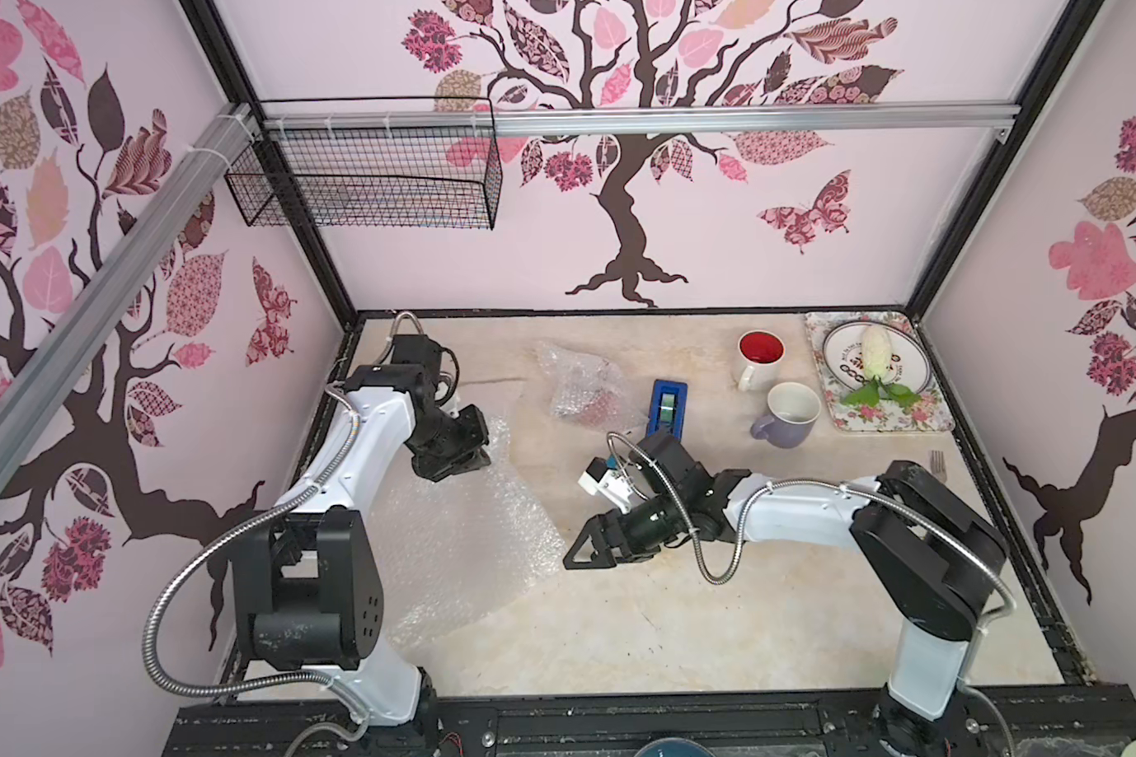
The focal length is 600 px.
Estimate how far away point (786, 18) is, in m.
0.854
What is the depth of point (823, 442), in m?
1.050
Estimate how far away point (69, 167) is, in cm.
62.8
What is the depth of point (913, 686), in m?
0.620
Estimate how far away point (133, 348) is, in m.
0.714
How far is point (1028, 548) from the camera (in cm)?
96.4
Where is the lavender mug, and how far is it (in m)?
(793, 408), 1.024 m
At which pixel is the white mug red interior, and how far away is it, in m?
(759, 353), 1.083 m
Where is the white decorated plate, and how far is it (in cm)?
(911, 364), 112.9 cm
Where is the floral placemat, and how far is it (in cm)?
(845, 417), 106.3 cm
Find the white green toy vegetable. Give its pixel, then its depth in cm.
(876, 344), 112.7 cm
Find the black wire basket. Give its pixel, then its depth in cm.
(437, 164), 96.6 cm
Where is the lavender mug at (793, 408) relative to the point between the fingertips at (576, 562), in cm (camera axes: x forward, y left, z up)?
20.0, -36.0, 19.9
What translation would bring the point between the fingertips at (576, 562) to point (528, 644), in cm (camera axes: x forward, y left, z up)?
0.3, 6.6, -11.5
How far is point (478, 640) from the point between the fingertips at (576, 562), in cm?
17.7
